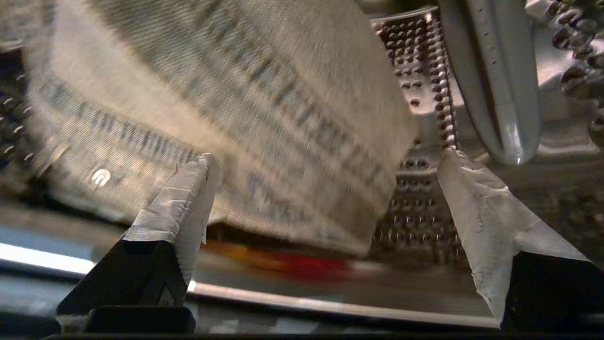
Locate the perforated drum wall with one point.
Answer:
(424, 118)

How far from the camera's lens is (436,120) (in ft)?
0.911

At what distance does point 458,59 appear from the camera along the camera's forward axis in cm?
28.4

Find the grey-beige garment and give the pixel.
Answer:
[245, 108]

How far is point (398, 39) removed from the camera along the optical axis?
340 millimetres

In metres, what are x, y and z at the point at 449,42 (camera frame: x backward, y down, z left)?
(-0.297, -0.128, -0.146)

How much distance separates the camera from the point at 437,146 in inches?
10.67

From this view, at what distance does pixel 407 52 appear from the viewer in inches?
12.88

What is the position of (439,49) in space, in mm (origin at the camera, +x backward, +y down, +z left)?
(-308, -125, -141)

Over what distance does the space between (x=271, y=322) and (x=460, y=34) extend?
30.0 centimetres

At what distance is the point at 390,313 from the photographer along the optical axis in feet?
0.479

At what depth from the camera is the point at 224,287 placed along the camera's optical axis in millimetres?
155

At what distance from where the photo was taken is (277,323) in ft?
0.486
